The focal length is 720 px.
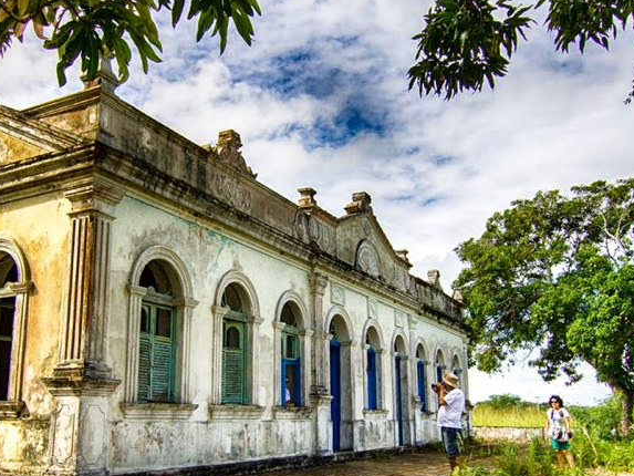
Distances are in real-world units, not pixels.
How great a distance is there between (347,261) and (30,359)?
8.15 m

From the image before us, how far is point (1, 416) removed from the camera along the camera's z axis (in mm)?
8560

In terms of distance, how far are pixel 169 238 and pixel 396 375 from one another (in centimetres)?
998

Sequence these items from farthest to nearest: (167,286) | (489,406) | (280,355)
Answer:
1. (489,406)
2. (280,355)
3. (167,286)

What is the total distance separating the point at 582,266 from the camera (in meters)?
23.7

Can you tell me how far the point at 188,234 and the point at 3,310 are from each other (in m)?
2.68

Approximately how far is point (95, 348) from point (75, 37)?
5.31 metres

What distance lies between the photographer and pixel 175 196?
9.91 metres

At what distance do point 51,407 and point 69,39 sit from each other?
5481 mm

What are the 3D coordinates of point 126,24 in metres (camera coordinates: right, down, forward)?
(-0.98, -1.10, 3.74)

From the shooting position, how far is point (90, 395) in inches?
319

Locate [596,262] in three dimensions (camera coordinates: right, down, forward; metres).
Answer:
(8.63, 0.77, 21.63)

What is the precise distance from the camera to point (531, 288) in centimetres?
2472

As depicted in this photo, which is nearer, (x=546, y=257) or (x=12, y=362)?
(x=12, y=362)

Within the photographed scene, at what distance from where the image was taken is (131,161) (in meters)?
9.03

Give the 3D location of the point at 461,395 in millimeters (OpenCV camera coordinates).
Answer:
(2051, 2231, 10036)

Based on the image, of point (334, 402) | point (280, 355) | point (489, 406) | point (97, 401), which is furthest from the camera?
point (489, 406)

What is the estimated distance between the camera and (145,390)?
9.44 meters

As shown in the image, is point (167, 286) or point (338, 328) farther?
point (338, 328)

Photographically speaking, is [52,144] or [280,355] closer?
[52,144]

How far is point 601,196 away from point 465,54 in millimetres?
22368

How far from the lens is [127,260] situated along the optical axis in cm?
909

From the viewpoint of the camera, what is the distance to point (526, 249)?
25153mm
